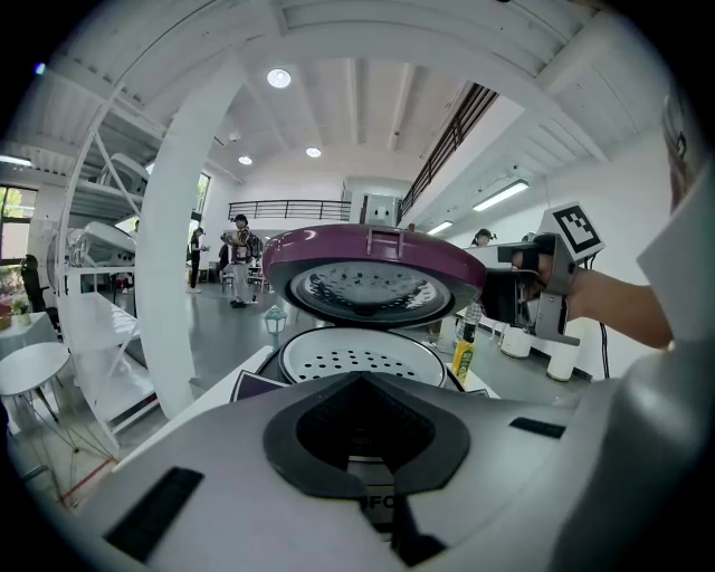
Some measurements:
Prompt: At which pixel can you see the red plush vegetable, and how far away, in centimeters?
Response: Not in view

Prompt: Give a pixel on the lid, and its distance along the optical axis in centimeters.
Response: (380, 248), 14 centimetres

